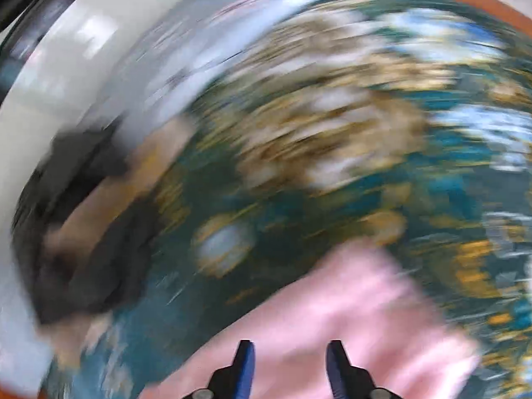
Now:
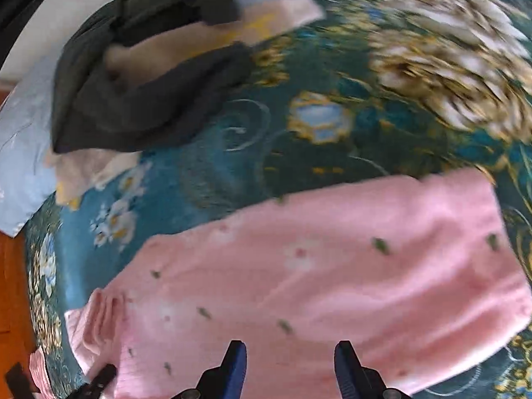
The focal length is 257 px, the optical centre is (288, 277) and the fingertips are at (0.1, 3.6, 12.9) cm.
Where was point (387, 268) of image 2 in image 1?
[305, 374]
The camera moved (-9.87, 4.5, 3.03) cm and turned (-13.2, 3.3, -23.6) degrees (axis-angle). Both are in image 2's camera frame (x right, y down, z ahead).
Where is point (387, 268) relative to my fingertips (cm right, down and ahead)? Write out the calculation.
Match in image 1: (305, 374)
Lens distortion: small
With the camera's turn undone = (305, 374) rotated by (13.2, -3.3, 23.6) degrees = (264, 308)
Shift in x = 264 − 387 = -123 px
Pixels from centre = 264 − 288 = -24 px
Depth = (focal length × move right − pixels from centre × move ahead) / shift = (257 × (-9.87) − (-24) × 3.03) / (-123) = (-2536.59 − (-72.72)) / (-123) = -2463.87 / (-123) = 20.0 cm
Right of the camera ≈ 8.2 cm
Down from the camera ≈ -0.8 cm
Offset = (right, down, depth) − fingertips = (8.2, -0.8, 20.0) − (0.1, 3.6, 12.9) = (8.1, -4.4, 7.1) cm
If I closed now, would that point be between the fingertips? no
